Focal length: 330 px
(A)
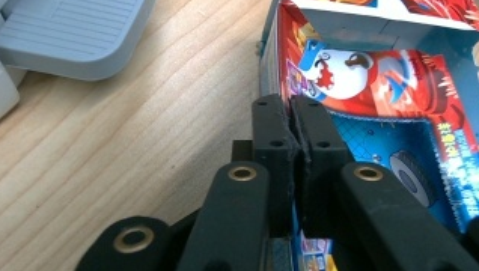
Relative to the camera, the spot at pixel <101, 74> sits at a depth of 0.116 m.
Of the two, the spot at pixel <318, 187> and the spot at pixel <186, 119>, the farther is the spot at pixel <186, 119>.
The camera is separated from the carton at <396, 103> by 0.132 m.
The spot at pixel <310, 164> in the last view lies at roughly 0.080 m from the camera.
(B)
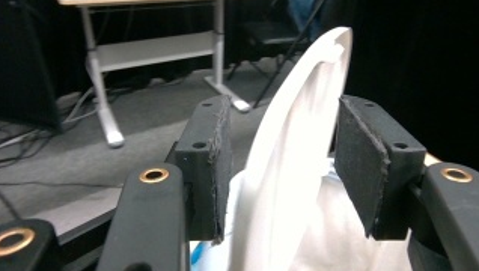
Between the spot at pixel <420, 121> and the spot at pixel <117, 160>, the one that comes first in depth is the spot at pixel <420, 121>.
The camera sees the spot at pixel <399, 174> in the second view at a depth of 0.081 m.
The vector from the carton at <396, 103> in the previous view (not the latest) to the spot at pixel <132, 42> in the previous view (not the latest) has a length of 0.107 m.
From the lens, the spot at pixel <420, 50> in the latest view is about 1.316 m away.
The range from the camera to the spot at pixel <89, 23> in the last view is 1.664 m.
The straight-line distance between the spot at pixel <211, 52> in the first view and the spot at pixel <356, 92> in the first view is 0.070 m.
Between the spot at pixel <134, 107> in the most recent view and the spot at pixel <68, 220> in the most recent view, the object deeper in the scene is the spot at pixel <134, 107> in the most recent view.
